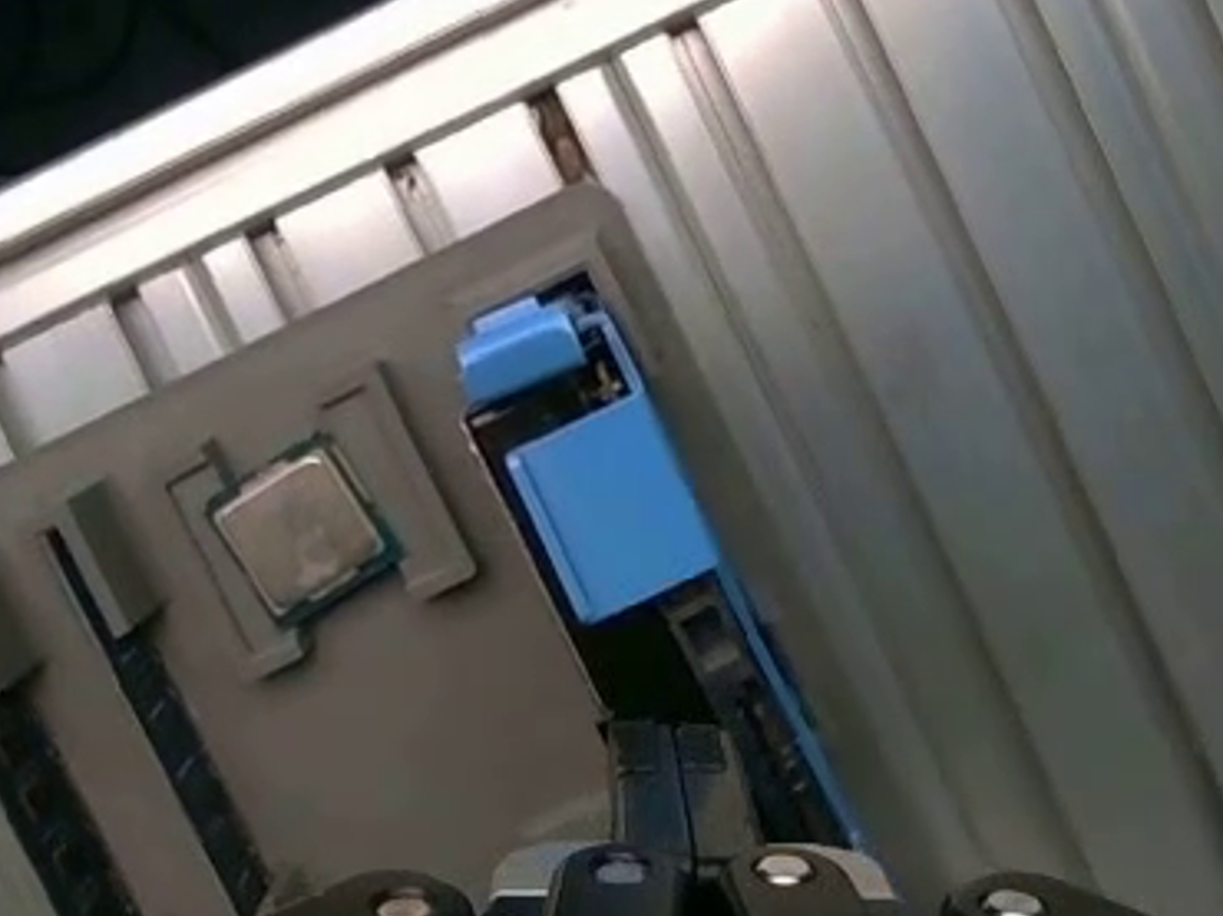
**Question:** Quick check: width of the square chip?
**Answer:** About 34mm

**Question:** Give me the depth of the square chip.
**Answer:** About 318mm

